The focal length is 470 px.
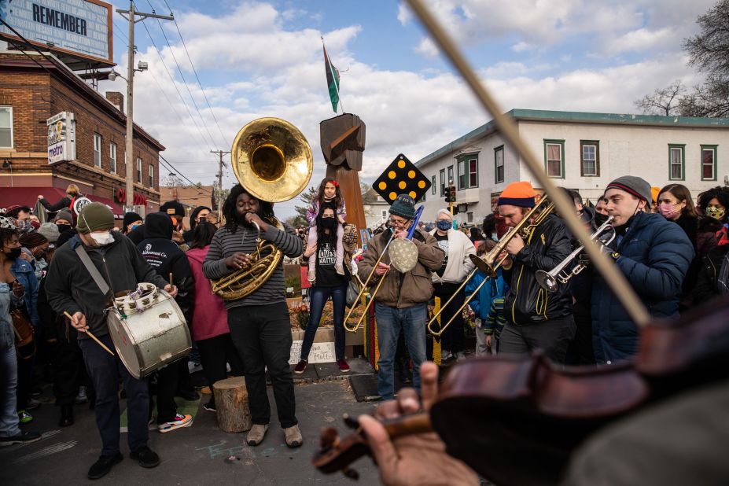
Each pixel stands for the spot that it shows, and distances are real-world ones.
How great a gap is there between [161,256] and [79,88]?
18.6 m

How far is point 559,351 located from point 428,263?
5.09 feet

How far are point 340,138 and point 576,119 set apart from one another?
61.2ft

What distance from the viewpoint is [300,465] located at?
12.3 feet

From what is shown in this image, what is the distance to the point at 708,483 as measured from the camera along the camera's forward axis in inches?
21.0

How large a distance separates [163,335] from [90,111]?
69.9ft

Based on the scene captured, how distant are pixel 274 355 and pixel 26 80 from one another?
18446 mm

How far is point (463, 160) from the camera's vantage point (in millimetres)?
27672

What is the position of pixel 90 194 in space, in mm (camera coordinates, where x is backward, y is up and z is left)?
(-20625, 2116, 12006)

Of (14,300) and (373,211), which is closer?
(14,300)

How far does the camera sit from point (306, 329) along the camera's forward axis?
19.6ft

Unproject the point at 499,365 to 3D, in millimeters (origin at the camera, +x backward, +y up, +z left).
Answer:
(-859, -223, -247)

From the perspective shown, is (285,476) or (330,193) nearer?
(285,476)

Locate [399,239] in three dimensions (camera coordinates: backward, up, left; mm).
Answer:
(-4512, 34, -339)

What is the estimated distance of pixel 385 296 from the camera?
461cm

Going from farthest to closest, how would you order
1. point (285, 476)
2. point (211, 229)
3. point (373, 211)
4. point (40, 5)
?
1. point (373, 211)
2. point (40, 5)
3. point (211, 229)
4. point (285, 476)

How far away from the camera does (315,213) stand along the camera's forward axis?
6078 millimetres

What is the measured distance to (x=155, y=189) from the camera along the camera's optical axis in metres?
32.7

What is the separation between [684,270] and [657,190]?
3.51 metres

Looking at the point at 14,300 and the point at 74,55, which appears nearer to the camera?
the point at 14,300

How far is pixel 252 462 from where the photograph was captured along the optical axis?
385 cm

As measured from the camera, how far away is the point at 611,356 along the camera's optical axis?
10.1 ft

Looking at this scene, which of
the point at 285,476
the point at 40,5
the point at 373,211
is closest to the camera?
the point at 285,476
